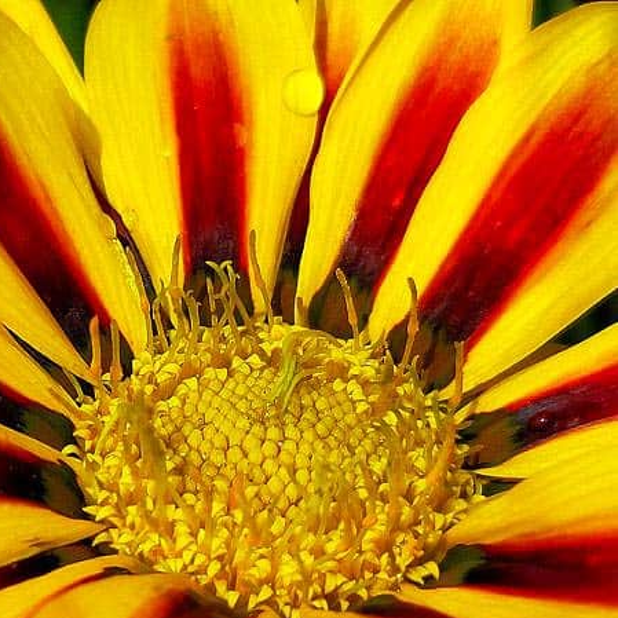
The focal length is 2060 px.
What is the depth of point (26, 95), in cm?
13.0
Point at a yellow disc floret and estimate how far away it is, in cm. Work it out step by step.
Pixel: (271, 461)
Edges: (77, 420), (470, 503)
Span in the image = sqrt((470 - 77)**2 + (503 - 420)**2) = 402 px
Real span ~ 2.5 cm
Distance from the camera = focal length * real span / span in the image = 2060 * 2.5 / 402 = 12.8 cm
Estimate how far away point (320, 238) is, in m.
0.14
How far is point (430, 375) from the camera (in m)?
0.14
